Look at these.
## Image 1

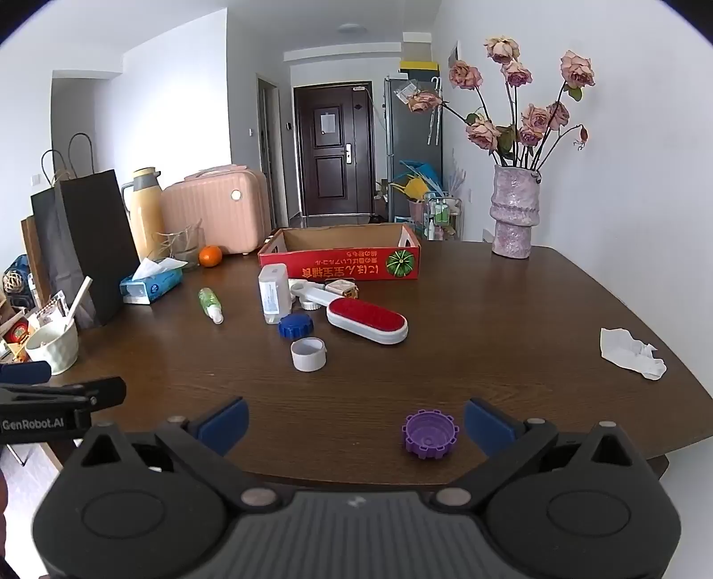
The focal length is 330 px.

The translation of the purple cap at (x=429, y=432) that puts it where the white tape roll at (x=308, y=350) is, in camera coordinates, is 13.8 centimeters to the left, 7.0 centimeters up and 13.9 centimeters forward.
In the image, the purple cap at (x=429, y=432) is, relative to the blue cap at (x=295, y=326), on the right.
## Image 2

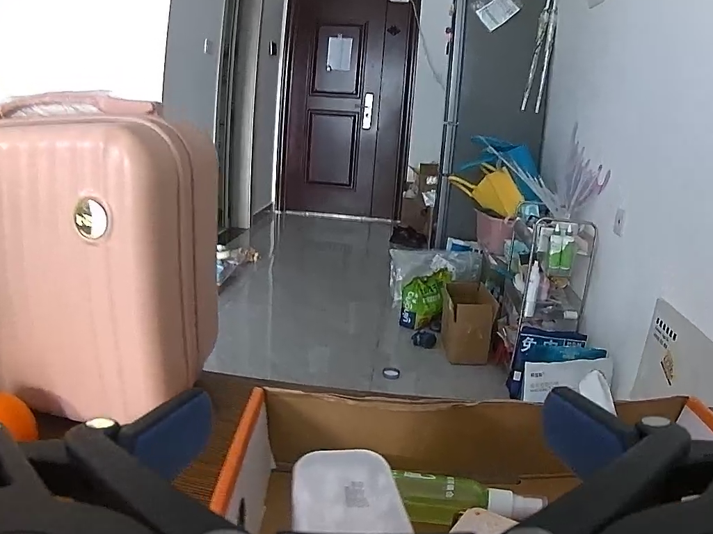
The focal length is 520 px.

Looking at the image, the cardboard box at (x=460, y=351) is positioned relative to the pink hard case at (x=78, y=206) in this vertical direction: down.
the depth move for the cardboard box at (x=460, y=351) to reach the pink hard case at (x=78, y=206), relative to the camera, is closer
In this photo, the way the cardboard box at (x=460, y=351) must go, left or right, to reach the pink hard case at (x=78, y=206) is left.
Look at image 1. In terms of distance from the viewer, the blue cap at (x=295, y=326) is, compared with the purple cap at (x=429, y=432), farther.
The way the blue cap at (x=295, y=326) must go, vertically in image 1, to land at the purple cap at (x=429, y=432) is down.
